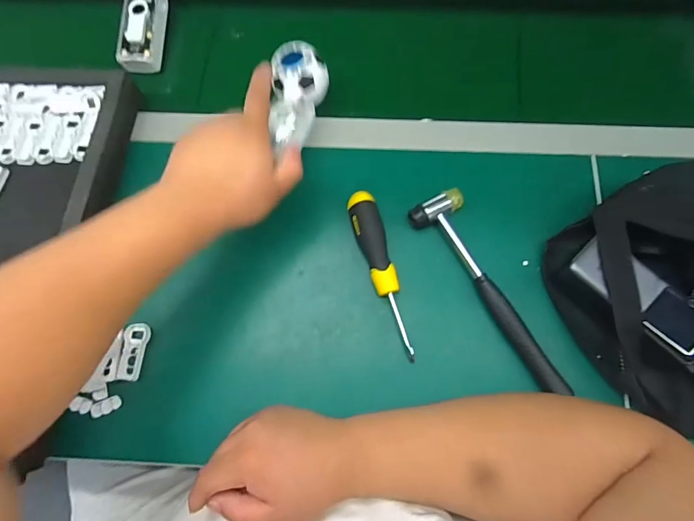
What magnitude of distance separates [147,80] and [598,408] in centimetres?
61.3

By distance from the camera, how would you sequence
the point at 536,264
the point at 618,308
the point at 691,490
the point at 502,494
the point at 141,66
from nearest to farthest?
the point at 691,490 < the point at 502,494 < the point at 618,308 < the point at 536,264 < the point at 141,66

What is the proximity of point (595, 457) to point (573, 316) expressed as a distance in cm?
14.8

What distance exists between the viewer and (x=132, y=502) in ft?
1.667

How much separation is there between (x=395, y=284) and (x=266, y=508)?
8.85 inches

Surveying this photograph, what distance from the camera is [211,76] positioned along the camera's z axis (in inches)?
22.13

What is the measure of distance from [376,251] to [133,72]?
387 millimetres

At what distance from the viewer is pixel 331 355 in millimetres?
415

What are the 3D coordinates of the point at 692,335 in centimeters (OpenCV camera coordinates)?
(31.0, 6.7, 35.0)

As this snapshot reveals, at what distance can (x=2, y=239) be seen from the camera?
440 mm

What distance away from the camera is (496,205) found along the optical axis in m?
0.451

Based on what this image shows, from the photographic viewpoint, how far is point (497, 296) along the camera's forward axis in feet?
1.312

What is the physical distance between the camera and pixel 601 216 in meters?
0.374

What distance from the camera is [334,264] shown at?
1.443 ft

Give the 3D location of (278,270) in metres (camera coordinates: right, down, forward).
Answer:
(-0.075, 0.011, 0.447)

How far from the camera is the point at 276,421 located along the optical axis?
0.342m

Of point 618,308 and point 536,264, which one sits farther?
point 536,264

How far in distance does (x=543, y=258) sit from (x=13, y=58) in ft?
2.823

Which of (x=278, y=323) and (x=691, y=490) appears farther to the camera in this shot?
(x=278, y=323)

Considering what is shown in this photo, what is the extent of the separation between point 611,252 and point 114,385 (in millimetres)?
497

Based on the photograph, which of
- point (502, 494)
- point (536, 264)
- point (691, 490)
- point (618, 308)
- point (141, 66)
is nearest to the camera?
point (691, 490)

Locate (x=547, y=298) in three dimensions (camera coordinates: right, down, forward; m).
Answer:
(0.208, 0.040, 0.410)

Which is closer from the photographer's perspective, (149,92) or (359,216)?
(359,216)
